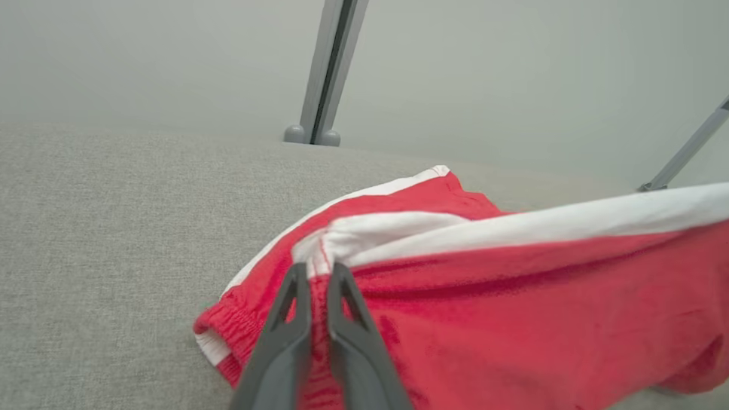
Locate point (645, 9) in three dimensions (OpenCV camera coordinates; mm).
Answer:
(545, -379, 791)

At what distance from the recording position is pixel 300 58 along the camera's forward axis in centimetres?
66.0

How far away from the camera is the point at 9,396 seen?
0.133 meters

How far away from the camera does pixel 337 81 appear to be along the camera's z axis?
708 millimetres

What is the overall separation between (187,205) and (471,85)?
67.4cm

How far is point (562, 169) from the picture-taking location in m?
1.024

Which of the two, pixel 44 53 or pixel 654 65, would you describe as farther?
pixel 654 65

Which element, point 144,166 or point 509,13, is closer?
point 144,166

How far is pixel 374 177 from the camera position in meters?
0.383

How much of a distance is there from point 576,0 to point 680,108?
0.488 meters

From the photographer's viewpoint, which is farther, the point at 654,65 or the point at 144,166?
the point at 654,65

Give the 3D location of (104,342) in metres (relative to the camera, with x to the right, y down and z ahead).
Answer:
(-0.129, 0.068, 0.164)

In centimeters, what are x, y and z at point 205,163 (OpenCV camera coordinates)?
(-14.2, -3.7, 32.2)

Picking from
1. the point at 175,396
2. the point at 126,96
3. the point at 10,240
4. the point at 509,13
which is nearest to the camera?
the point at 175,396

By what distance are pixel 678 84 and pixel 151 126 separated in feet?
3.798

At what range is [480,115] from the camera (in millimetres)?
848

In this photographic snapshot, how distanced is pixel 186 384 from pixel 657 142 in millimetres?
1264

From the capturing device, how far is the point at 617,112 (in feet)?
3.111

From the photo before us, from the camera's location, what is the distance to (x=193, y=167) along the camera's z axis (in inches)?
12.30

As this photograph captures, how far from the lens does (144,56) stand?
0.576 metres

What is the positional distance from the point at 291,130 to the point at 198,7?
0.828 feet

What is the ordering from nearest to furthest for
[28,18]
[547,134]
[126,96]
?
[28,18] < [126,96] < [547,134]

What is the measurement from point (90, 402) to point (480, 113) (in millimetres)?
839
